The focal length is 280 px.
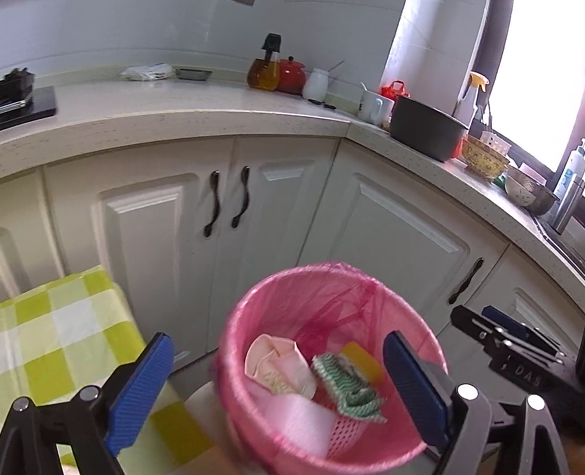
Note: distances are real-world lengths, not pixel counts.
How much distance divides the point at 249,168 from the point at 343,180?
0.268 metres

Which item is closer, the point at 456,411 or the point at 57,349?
the point at 456,411

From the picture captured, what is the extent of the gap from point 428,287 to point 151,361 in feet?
2.008

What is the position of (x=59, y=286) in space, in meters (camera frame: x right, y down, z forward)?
(-0.303, 0.057, 0.264)

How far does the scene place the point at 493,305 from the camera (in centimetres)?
47.0

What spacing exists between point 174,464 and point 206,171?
396 millimetres

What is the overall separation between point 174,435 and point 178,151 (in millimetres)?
351

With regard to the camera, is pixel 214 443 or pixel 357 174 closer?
pixel 214 443

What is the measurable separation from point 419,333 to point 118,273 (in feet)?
1.472

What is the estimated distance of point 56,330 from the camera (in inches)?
8.62

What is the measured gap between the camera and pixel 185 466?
0.166 metres

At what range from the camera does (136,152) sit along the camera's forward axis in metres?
0.309

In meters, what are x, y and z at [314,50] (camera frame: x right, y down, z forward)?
(0.085, -0.661, 0.818)

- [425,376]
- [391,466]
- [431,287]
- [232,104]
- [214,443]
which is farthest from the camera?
[431,287]

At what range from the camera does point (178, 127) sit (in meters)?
0.307

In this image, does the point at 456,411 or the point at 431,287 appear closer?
the point at 456,411

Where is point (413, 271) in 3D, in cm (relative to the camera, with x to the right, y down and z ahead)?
(27.7, 7.4, 59.2)

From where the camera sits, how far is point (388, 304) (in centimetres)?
32.8

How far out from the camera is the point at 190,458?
0.568 feet

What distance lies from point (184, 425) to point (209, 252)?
36.9cm

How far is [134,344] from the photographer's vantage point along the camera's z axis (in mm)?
250

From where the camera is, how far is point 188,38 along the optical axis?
70.1 centimetres

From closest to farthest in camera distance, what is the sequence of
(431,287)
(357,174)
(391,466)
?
1. (391,466)
2. (431,287)
3. (357,174)
